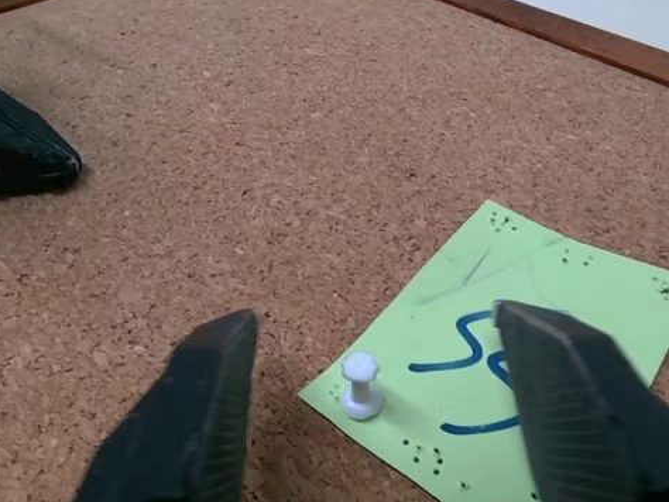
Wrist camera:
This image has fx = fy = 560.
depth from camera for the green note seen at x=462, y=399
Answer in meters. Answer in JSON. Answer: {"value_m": 0.106}
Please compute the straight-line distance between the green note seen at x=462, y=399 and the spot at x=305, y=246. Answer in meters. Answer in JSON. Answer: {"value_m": 0.054}
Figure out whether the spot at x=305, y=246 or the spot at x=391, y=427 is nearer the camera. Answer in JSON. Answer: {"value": "spot at x=391, y=427"}
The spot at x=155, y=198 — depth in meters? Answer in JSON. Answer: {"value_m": 0.155}
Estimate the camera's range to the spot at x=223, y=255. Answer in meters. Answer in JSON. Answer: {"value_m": 0.137}
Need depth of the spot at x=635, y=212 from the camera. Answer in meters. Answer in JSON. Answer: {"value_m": 0.142}
